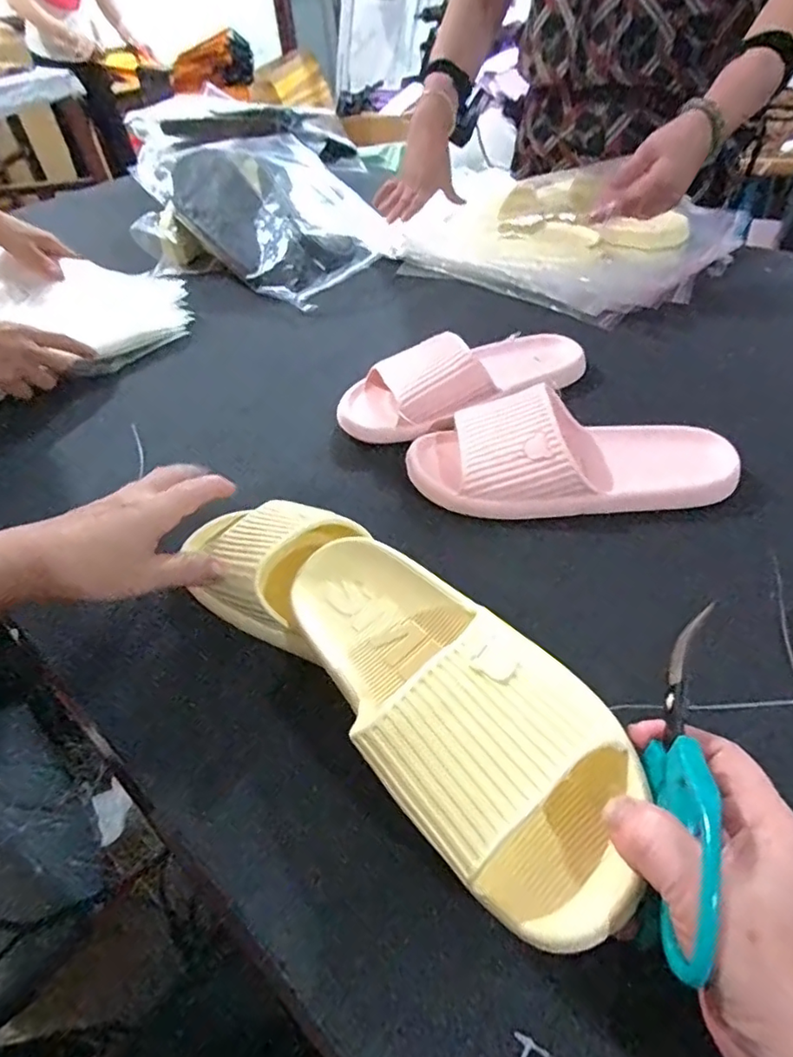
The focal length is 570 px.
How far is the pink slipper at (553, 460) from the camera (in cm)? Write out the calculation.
Edge pixels: (406, 467), (734, 446)
Real size parallel to the image plane: about 26.7 cm
Apparent size = sqrt((734 - 406)^2 + (467 - 446)^2) = 329 px
Depth = focal length * real size / apparent size = 570 * 26.7 / 329 = 46.3 cm
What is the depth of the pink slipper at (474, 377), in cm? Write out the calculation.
Edge pixels: (337, 423), (575, 341)
Real size parallel to the image plane: about 24.5 cm
Apparent size = sqrt((575 - 337)^2 + (423 - 341)^2) = 252 px
Depth = focal length * real size / apparent size = 570 * 24.5 / 252 = 55.4 cm
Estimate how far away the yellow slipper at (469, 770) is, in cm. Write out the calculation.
Edge pixels: (323, 547), (633, 917)
Real size parallel to the image plane: about 24.9 cm
Apparent size = sqrt((633 - 323)^2 + (917 - 547)^2) = 483 px
Depth = focal length * real size / apparent size = 570 * 24.9 / 483 = 29.4 cm
